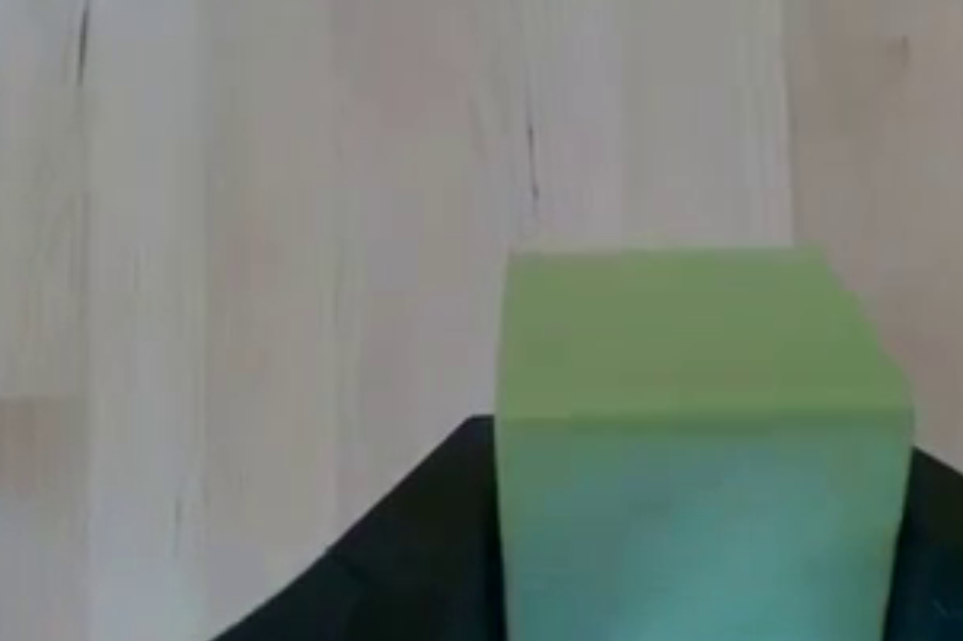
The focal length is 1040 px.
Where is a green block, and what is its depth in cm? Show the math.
Location: (703, 441)
Edge pixels: (499, 473), (904, 473)
Size in the image = 904 − 499 = 405 px
Physical size ≈ 3.3 cm
Distance from the camera = focal length × physical size ÷ size in the image = 1040 × 3.3 ÷ 405 = 8.5 cm
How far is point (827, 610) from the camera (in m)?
0.088
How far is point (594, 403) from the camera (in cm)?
8.3
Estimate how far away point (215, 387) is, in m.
0.338
